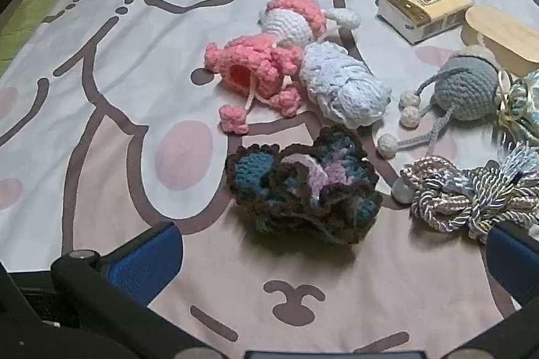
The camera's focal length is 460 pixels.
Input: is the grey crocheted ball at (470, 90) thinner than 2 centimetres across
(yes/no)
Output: no
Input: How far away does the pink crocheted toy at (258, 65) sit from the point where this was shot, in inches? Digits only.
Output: 12.9
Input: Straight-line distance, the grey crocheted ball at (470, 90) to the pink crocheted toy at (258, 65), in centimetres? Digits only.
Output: 15.3
